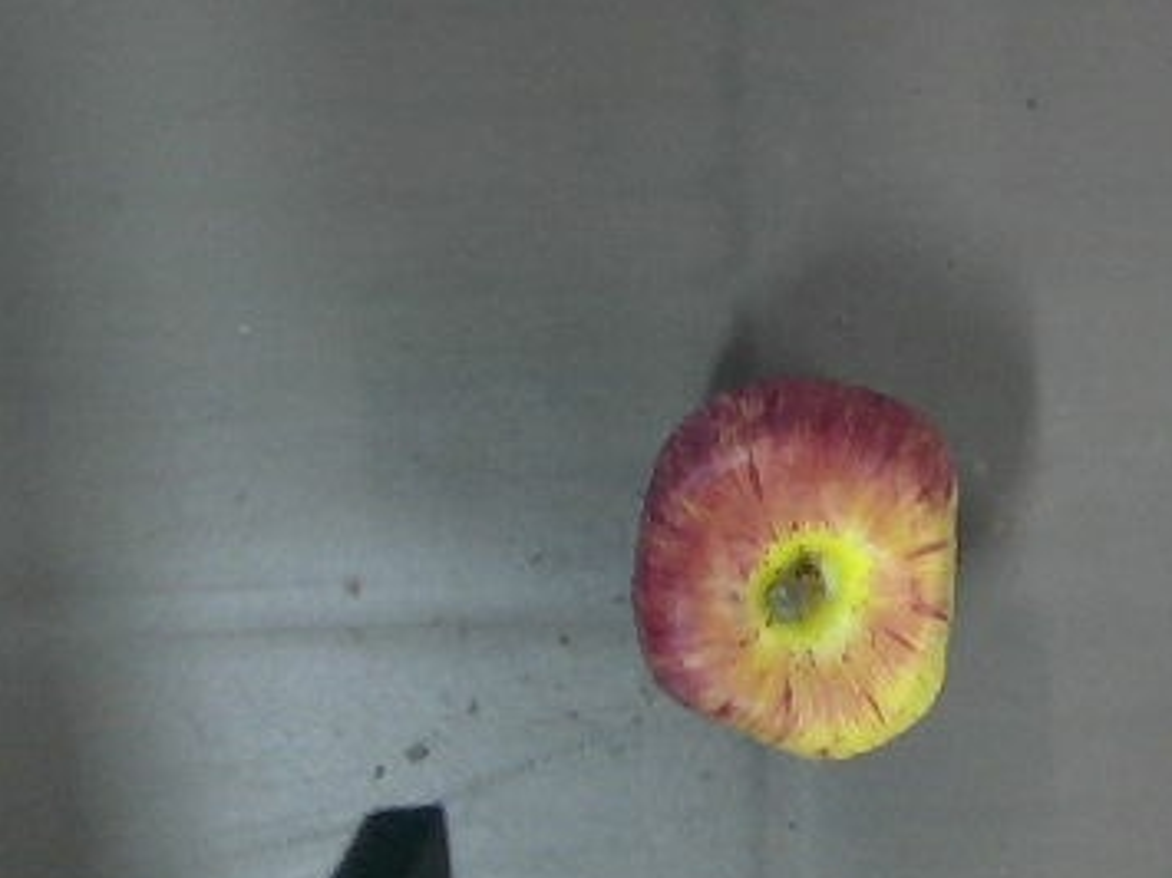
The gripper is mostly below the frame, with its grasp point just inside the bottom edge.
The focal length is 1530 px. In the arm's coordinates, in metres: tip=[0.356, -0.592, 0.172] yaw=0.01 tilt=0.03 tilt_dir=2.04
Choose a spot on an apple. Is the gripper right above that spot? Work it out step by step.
Apple: pixel (800, 506)
Where the gripper would land: (875, 573)
Gap right in the picture: about -0.013 m
Gap up in the picture: about 0.012 m
Picture right, in the arm's axes = (cos(yaw), sin(yaw)) = (cos(0.01), sin(0.01)) = (1.000, 0.010)
Picture up, in the arm's axes = (-sin(yaw), cos(yaw)) = (-0.010, 1.000)
Move = gap right * picture right + gap up * picture up = -0.013 * (1.000, 0.010) + 0.012 * (-0.010, 1.000) = (-0.013, 0.012) m
Target = tip + move = (0.356, -0.592) + (-0.013, 0.012) = (0.343, -0.580) m
Length of the move = sqrt((-0.013)^2 + 0.012^2) = 0.018 m
Lined up (within 0.02 m)? 0.018 < 0.02, so yes
